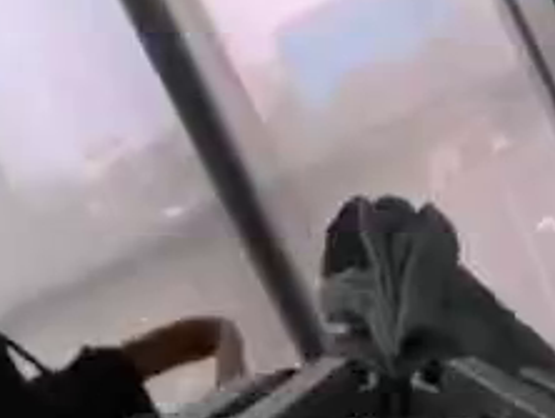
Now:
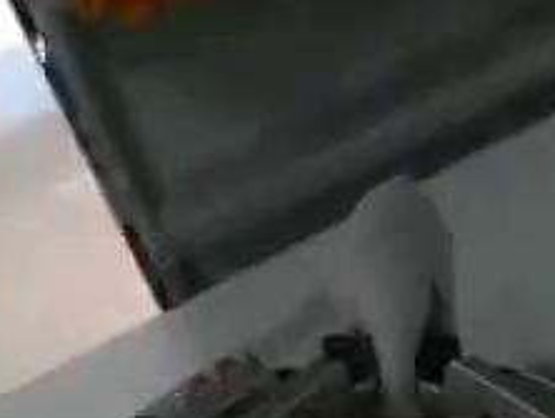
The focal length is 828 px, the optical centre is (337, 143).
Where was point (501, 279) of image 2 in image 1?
out of view
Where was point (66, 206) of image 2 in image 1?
[491, 170]
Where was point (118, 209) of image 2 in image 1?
out of view
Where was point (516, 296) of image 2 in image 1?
out of view
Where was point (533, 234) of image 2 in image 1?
out of view
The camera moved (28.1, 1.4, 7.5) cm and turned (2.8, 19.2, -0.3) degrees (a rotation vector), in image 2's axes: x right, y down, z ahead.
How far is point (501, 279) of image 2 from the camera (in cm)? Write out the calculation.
Same point in image 1: out of view, so can't triangulate
Depth ≈ 41.3 cm
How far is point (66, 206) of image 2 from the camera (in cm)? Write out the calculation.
Same point in image 1: (491, 170)
Lens distortion: small
Without the rotation = (491, 170) rotated by (-2.8, -19.2, 0.3) degrees = (211, 211)
Shift in x = 211 - 66 = 145 px
Pixels from centre = 211 - 337 = -126 px
Depth = (focal length × move right - pixels from centre × move ahead) / shift = (828 × 28.1 - (-126) × 7.5) / 145 = (23266.8 - (-945)) / 145 = 24211.8 / 145 = 167.0 cm
